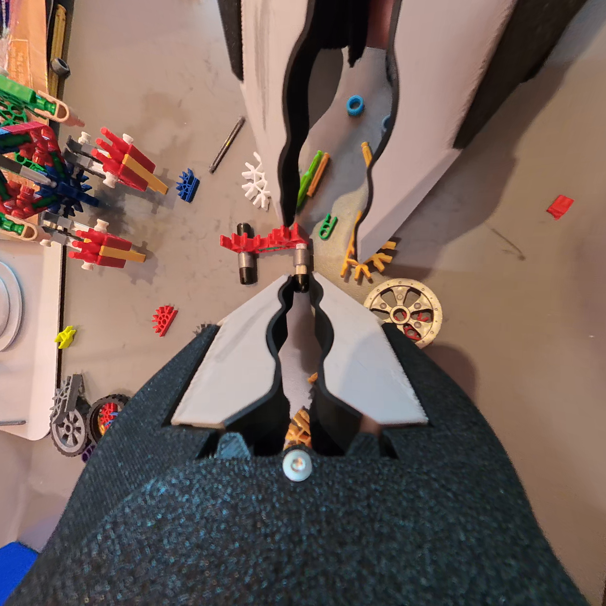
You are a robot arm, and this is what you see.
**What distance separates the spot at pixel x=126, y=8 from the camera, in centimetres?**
20cm

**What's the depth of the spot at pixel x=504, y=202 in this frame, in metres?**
0.12m

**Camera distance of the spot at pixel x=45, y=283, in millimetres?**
219mm

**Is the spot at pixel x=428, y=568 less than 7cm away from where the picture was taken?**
Yes

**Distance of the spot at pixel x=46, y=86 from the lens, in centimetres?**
21cm

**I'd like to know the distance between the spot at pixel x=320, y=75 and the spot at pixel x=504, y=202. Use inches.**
4in

